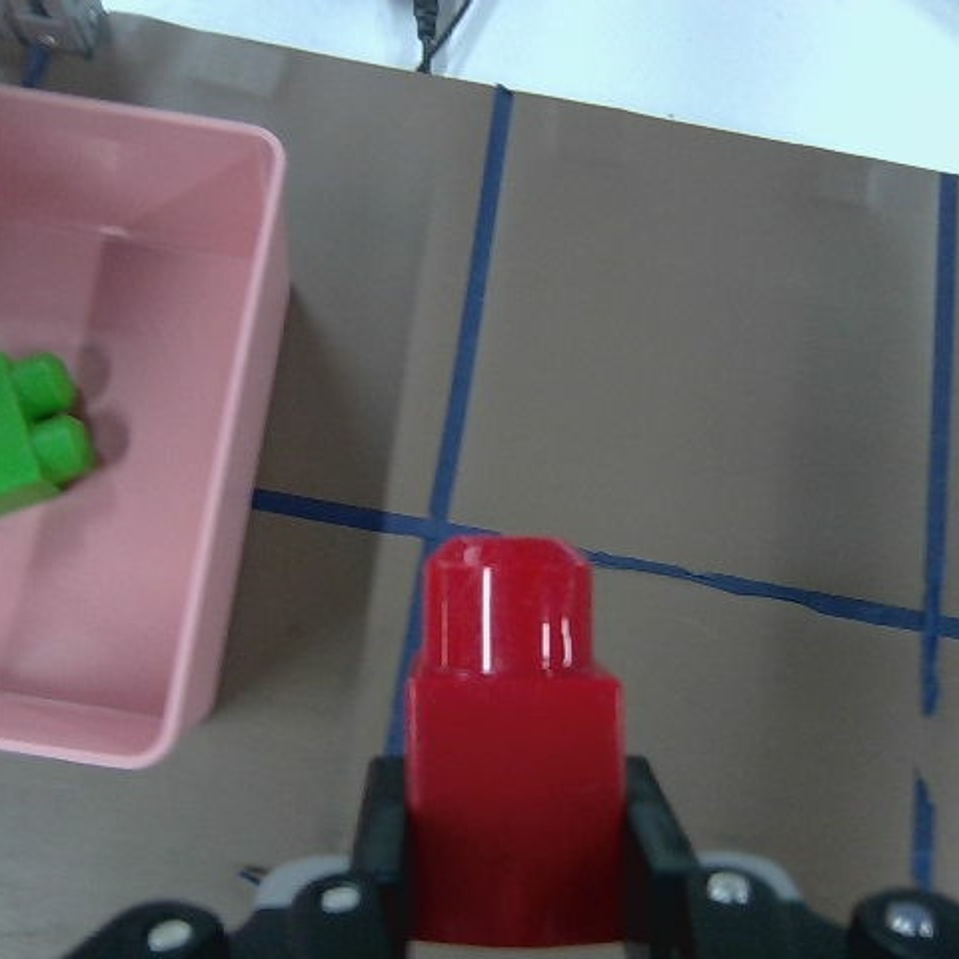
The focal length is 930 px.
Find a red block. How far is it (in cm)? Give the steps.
Pixel: (518, 754)
Edge pixels: (408, 742), (622, 742)
Size in the image = 622 - 408 = 214 px
Actual size ≈ 3.1 cm
Depth = focal length * actual size / size in the image = 930 * 3.1 / 214 = 13.5 cm
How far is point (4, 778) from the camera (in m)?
0.41
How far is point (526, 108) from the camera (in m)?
0.48
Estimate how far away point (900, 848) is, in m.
0.41
